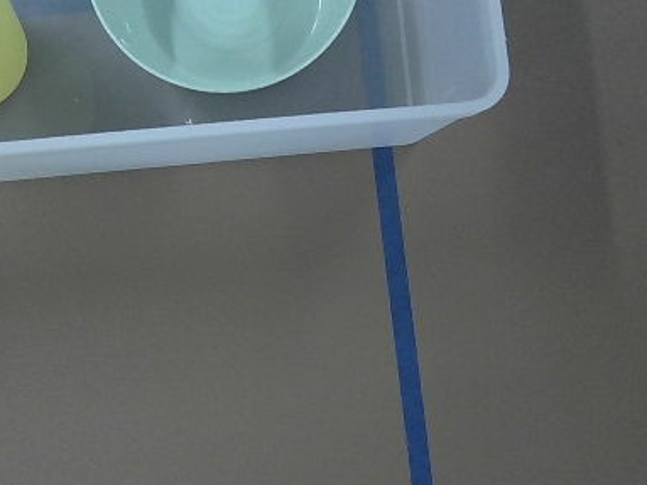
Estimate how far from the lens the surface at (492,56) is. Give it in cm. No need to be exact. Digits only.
29

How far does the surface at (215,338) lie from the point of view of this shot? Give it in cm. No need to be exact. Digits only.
37

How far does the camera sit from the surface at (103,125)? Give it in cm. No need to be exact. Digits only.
37

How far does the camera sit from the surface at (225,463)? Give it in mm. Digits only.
364

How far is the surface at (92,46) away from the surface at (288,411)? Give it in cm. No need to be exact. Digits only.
20

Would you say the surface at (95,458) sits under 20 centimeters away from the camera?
No

